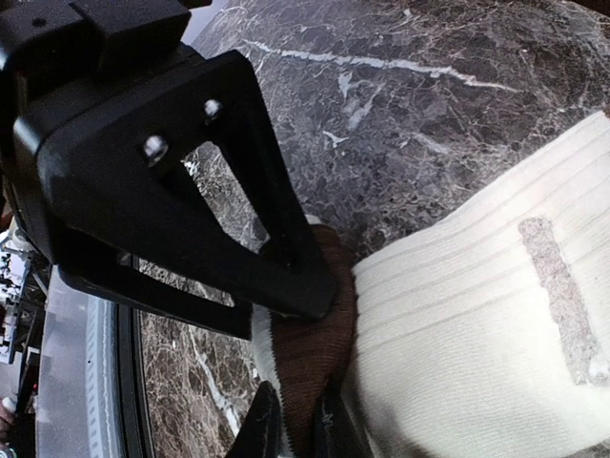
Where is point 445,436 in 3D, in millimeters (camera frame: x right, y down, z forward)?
(39, 54, 68)

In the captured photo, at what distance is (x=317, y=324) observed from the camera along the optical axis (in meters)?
0.093

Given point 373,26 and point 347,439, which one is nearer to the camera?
point 347,439

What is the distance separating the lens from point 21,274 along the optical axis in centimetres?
223.2

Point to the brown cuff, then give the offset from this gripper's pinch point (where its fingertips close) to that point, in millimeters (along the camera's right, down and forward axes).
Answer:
(309, 353), offset (3, -17, -7)

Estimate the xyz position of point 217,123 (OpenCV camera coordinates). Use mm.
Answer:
(-21, -29, 84)

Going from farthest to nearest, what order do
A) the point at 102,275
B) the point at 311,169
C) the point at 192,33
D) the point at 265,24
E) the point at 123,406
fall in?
the point at 192,33 > the point at 265,24 > the point at 123,406 > the point at 311,169 > the point at 102,275

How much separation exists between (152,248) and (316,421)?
2.15 inches

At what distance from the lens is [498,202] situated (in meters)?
0.082

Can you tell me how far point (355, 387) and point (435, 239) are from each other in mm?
51

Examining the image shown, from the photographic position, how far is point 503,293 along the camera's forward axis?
73 millimetres

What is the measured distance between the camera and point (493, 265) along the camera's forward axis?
7.7cm

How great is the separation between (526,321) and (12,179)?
0.441ft

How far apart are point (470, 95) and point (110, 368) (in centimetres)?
29.4

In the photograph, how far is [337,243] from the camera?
0.110 meters

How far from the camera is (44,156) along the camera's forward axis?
0.145 ft

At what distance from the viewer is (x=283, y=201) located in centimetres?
9.0

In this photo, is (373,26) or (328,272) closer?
(328,272)
